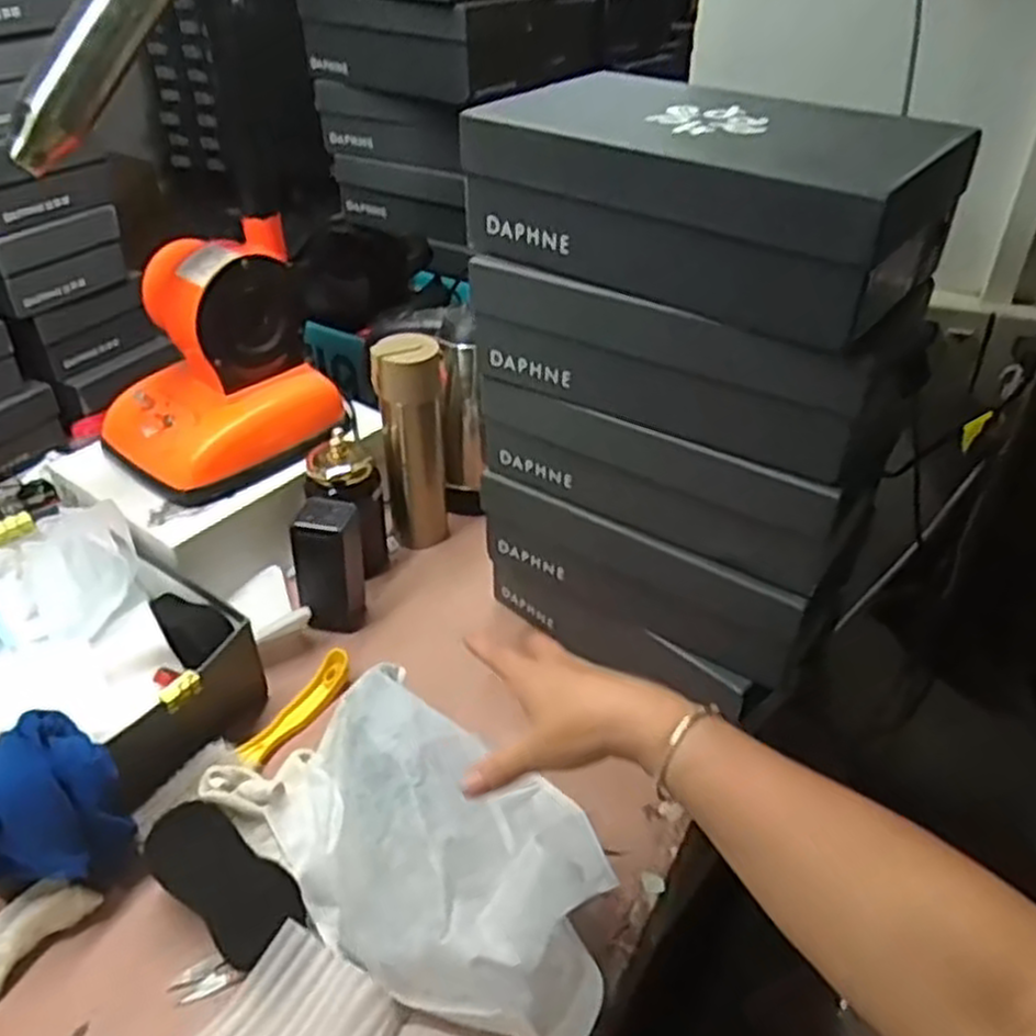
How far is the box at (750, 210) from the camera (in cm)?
59.6
